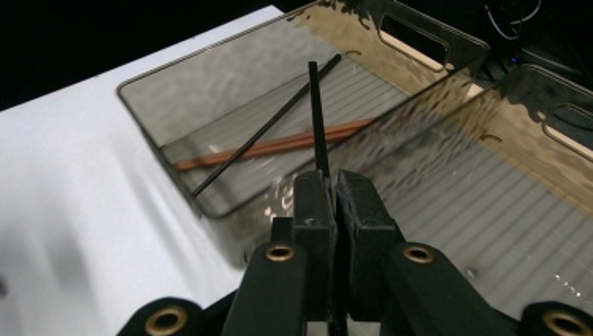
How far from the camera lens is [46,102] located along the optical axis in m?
0.379

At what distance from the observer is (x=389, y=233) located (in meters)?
0.072

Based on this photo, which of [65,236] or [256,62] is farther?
[256,62]

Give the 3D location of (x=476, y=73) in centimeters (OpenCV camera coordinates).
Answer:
(14.9, -7.8, 28.5)

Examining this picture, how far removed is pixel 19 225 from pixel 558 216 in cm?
42.9

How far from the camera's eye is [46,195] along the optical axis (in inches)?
11.74

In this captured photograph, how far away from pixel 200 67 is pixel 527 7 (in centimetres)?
147.3

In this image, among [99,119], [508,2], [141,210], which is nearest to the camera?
[141,210]

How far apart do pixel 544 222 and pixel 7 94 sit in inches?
22.95

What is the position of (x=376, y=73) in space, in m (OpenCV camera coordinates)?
(0.088, -0.104, 0.381)

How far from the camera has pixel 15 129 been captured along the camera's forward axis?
35.3 cm

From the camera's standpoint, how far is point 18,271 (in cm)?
25.5

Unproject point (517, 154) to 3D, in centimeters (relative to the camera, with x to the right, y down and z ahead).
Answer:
(19.1, -1.2, 29.7)

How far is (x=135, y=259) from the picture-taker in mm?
257

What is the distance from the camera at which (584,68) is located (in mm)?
1261

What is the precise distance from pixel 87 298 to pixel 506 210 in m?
0.318

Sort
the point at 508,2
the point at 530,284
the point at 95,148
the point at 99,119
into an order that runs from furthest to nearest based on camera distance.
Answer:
the point at 508,2 → the point at 99,119 → the point at 95,148 → the point at 530,284

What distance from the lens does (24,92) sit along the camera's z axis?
0.432 meters

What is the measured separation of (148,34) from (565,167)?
20.97 inches

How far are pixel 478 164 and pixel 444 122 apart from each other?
0.089 metres

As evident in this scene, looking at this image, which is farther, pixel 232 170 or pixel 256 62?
pixel 256 62

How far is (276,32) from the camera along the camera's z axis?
1.083 ft

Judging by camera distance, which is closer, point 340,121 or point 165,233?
point 165,233
